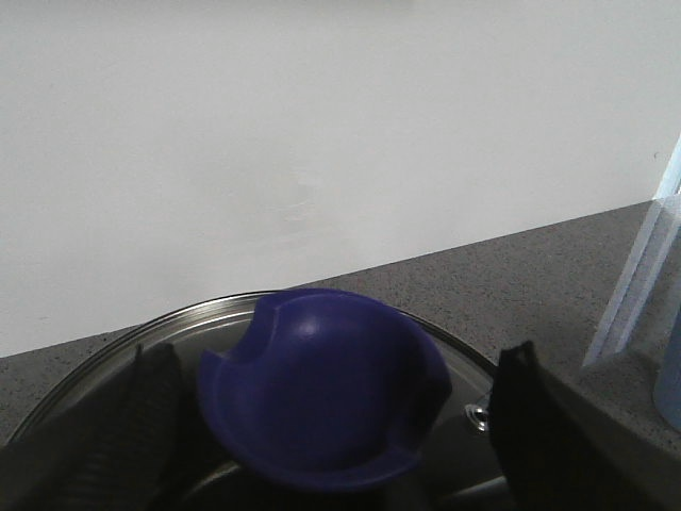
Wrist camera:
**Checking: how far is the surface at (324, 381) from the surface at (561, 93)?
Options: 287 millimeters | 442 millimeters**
442 millimeters

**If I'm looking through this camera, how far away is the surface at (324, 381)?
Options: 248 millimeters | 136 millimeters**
136 millimeters

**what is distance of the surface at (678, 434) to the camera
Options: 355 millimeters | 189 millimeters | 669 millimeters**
355 millimeters

